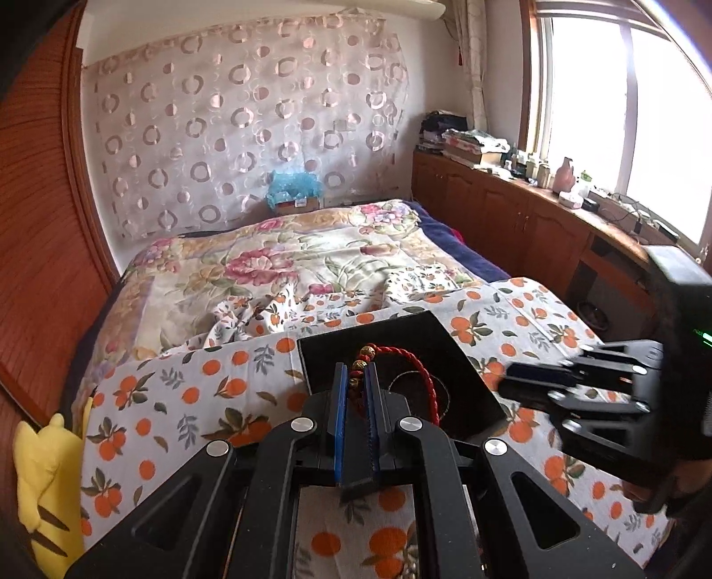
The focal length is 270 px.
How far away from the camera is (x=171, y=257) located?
38.71 inches

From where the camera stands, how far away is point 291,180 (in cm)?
175.6

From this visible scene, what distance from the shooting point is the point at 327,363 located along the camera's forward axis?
23.3 cm

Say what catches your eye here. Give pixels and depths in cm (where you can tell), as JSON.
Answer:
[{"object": "floral quilt", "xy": [289, 263], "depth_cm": 97.2}, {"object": "wooden wardrobe", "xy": [40, 223]}, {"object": "red cord bracelet", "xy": [403, 353]}, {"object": "cluttered wooden cabinet", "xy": [534, 209], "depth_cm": 113.1}, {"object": "orange-print cloth", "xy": [178, 401], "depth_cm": 22.5}, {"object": "yellow plush toy", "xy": [45, 481]}]

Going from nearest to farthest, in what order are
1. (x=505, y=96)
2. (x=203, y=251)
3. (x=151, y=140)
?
(x=203, y=251)
(x=151, y=140)
(x=505, y=96)

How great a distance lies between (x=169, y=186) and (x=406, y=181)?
1.820 metres

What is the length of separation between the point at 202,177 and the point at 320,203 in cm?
86.3

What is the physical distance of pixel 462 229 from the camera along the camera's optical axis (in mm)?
1708

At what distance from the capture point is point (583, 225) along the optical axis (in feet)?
2.906

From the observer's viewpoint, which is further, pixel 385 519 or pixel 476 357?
pixel 476 357

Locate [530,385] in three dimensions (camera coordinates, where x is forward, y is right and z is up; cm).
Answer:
(14.7, 11.4, -5.4)

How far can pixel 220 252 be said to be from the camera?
1057 millimetres

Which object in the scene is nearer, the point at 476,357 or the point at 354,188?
the point at 476,357

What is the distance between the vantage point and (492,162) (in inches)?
56.00

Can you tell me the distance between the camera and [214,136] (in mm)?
1376

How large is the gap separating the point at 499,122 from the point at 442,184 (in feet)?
2.274

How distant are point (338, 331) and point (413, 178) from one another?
7.067 feet

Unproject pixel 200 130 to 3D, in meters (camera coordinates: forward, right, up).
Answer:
(1.303, -1.006, 1.120)
